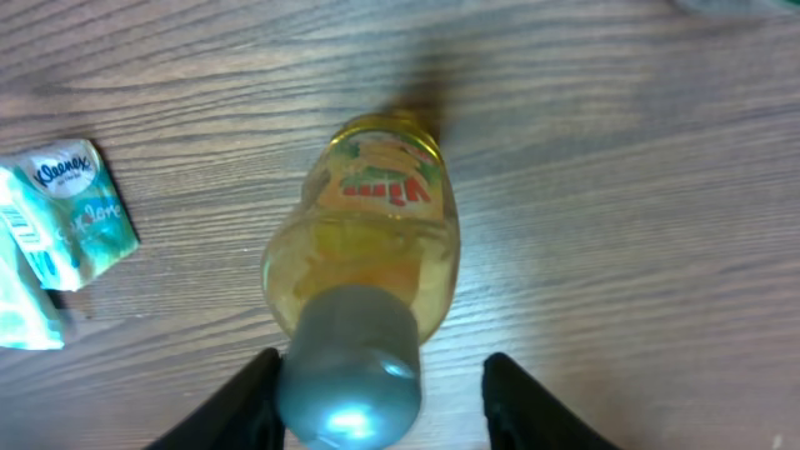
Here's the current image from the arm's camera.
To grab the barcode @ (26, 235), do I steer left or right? Left.
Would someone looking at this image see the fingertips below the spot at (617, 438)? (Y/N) N.
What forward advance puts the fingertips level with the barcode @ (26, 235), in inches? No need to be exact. About 5 in.
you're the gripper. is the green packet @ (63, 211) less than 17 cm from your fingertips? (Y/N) N.
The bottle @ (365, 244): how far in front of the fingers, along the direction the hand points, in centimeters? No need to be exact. About 2 cm.
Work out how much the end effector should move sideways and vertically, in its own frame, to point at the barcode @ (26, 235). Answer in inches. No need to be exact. Left 8 in, down 1 in.
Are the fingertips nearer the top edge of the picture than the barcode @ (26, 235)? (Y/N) N.
